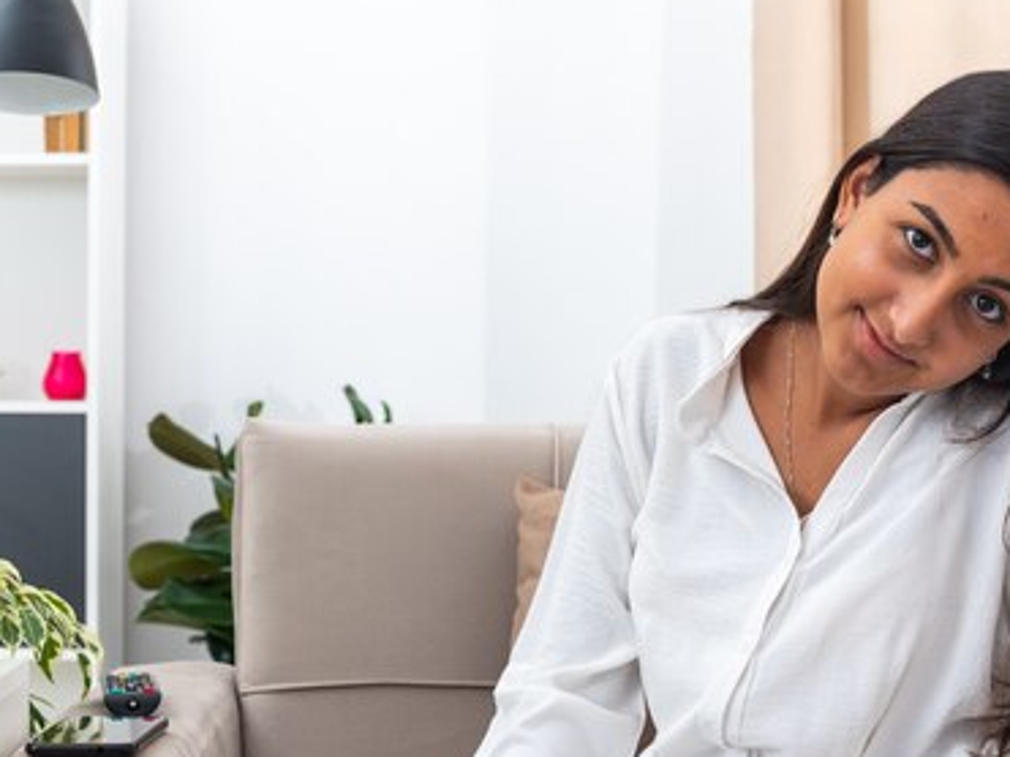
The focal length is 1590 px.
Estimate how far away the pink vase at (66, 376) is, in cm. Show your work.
Edges: (64, 350), (64, 402)
Physical size ≈ 9.7 cm
Size in the image = 402 - 350 = 52 px
Distance from the camera = focal length × physical size / size in the image = 1590 × 9.7 / 52 = 296.6 cm
